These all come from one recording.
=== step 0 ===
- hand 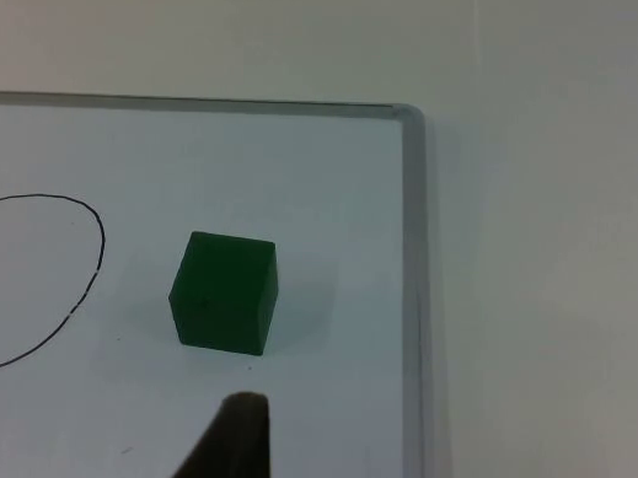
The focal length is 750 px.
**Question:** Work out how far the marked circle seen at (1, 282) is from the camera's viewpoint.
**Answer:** about 46.8 cm

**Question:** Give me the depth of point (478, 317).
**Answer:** about 44.8 cm

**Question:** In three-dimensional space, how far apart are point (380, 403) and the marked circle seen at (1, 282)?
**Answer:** about 24.8 cm

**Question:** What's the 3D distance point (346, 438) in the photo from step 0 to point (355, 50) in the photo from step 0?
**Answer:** about 35.8 cm

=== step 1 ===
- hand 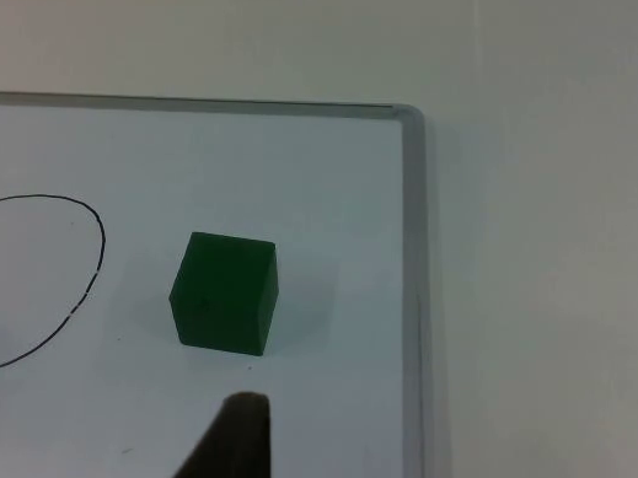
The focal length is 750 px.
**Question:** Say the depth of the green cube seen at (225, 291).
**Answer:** about 39.7 cm

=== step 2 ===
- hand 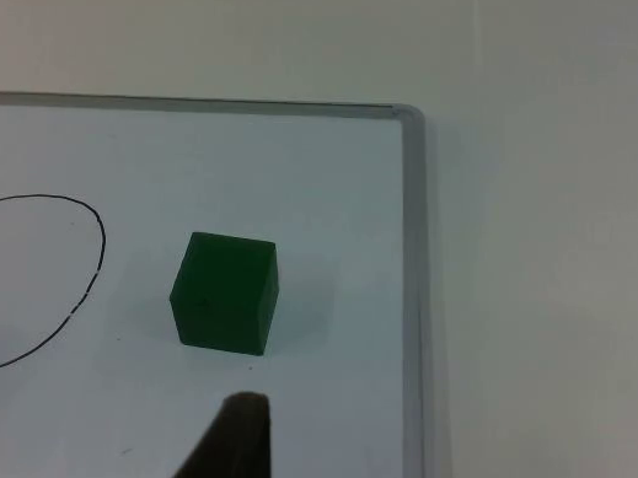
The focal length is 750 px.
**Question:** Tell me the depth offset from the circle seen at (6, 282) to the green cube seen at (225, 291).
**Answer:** about -7.1 cm

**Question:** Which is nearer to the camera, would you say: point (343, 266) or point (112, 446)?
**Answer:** point (112, 446)

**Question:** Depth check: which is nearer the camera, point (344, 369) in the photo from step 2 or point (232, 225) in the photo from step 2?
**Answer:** point (344, 369) in the photo from step 2

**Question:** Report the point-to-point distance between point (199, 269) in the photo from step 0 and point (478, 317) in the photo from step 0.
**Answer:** about 16.8 cm

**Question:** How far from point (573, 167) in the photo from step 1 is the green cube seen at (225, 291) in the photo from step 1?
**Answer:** about 27.8 cm

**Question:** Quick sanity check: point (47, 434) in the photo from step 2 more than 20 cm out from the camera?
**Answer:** yes

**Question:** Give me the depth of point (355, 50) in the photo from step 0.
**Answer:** about 63.5 cm

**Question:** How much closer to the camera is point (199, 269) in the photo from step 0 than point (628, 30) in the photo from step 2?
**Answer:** 24.0 cm

